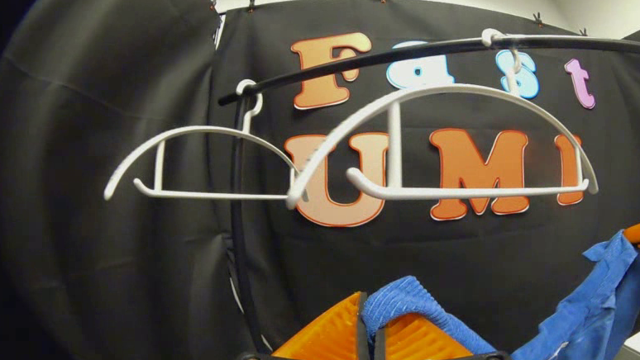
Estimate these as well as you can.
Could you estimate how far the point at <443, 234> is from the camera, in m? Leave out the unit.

0.710

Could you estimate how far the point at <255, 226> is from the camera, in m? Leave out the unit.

0.831

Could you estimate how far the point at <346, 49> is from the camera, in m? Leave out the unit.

0.775

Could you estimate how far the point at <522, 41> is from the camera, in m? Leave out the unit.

0.168

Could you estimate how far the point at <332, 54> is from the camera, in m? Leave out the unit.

0.777

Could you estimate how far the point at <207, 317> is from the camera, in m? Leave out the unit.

0.654

